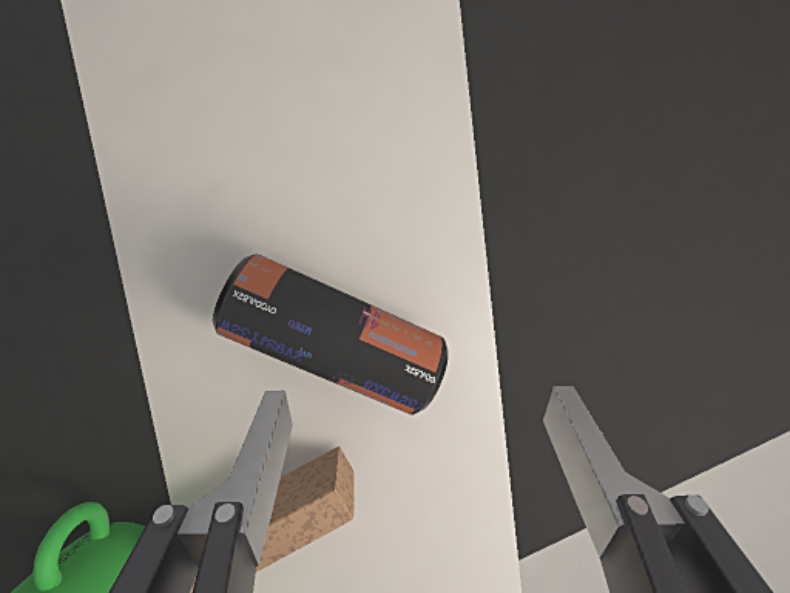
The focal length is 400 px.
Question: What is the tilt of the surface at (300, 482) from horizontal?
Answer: approximately 90°

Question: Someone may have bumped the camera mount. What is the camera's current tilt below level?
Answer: approximately 82°

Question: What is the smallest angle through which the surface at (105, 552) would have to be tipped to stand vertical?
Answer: approximately 6°

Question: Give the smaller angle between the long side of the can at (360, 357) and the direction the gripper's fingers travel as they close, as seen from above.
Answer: approximately 26°

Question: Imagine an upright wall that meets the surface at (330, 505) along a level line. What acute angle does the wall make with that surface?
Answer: approximately 90°

